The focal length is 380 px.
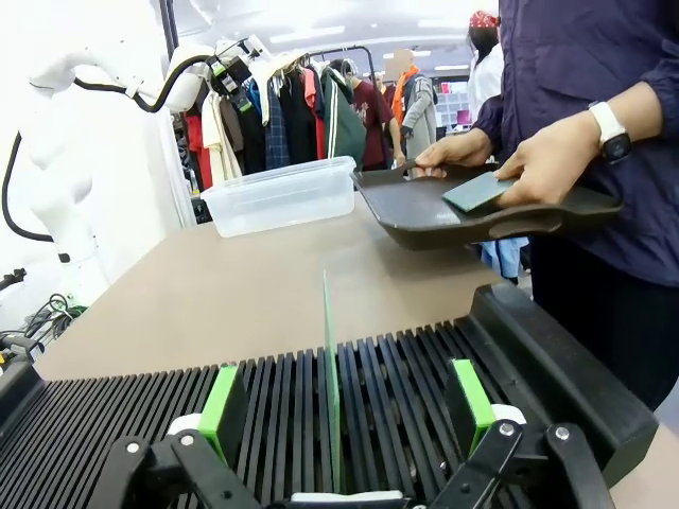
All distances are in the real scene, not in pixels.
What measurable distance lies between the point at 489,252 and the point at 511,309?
1713 millimetres

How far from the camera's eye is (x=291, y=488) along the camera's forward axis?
0.17 meters

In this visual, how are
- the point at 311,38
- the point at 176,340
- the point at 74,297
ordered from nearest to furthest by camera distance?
1. the point at 176,340
2. the point at 74,297
3. the point at 311,38

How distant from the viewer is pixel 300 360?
28.2cm

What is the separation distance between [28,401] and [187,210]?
2.11 meters

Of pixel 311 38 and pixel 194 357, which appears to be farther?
pixel 311 38

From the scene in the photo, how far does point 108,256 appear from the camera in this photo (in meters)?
1.85

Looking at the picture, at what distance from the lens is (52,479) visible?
0.556 feet

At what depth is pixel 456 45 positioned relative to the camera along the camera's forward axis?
21.157 ft

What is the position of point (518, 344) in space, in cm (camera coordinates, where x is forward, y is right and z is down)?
(21.9, 11.2, 5.1)

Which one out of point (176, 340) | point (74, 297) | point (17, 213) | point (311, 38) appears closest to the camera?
point (176, 340)

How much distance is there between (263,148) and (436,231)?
174.1 centimetres

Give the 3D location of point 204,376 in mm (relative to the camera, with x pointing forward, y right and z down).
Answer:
(276, -106, 89)

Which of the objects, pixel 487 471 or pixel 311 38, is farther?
pixel 311 38

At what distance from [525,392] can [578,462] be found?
133 millimetres

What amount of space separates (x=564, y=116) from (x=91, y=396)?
0.60m

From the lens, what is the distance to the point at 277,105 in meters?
1.81

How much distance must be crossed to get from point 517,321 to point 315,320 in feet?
0.67

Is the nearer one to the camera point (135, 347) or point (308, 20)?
point (135, 347)

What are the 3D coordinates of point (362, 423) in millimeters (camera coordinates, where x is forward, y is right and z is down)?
(208, 13, 94)

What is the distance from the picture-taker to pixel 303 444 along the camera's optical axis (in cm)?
19.9

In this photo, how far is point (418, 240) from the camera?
1.222 ft

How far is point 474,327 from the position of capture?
0.28 meters
